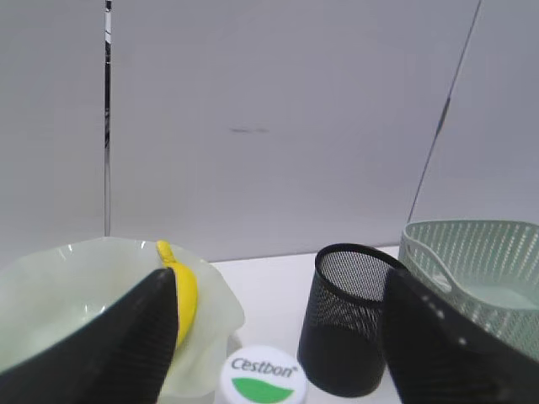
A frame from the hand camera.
Which way is the banana, left or right of the gripper jaws?
=> Left
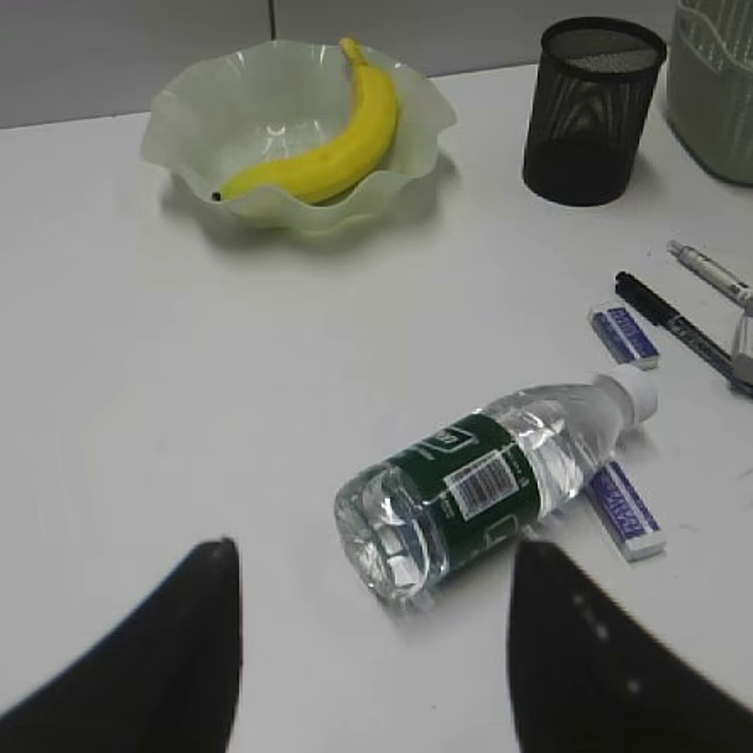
Which way is the black pen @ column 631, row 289, left or right of the gripper jaws?
=> Right
